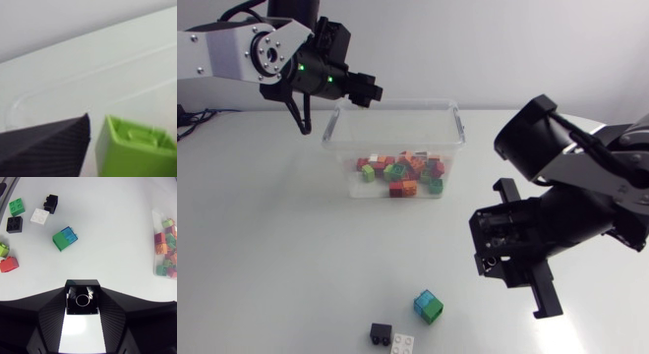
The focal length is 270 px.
Check the photo: how much farther is the point at (21, 87) than the point at (169, 96)? Give it in millimetres.

216 mm

Estimate how far the point at (88, 1) lies from the point at (172, 59) in the physical scene. Give it in millimetres.

327 mm

How far off is the point at (176, 4) from whoever took this picture? Give it in millimetres.

603 mm

